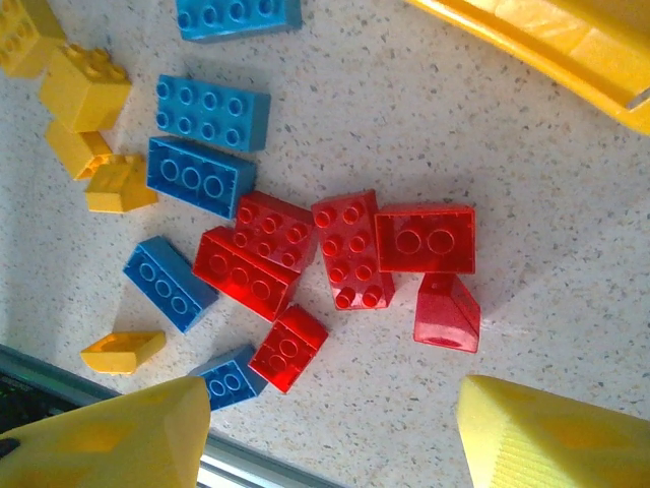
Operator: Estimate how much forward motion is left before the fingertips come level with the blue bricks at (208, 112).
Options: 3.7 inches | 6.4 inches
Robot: 6.4 inches
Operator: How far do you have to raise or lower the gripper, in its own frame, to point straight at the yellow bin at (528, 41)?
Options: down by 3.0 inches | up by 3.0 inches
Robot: up by 3.0 inches
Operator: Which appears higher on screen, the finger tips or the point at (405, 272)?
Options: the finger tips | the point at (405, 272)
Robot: the point at (405, 272)
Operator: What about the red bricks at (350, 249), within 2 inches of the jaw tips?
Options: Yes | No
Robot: No
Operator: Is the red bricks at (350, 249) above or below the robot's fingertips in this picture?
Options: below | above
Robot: above
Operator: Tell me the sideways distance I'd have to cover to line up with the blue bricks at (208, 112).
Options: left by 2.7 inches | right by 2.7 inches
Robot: left by 2.7 inches
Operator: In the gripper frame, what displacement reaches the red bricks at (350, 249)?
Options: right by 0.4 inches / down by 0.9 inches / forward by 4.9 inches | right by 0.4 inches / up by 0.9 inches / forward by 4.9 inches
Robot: right by 0.4 inches / down by 0.9 inches / forward by 4.9 inches
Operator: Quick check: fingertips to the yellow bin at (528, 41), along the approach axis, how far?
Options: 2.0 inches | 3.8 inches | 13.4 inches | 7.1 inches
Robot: 3.8 inches
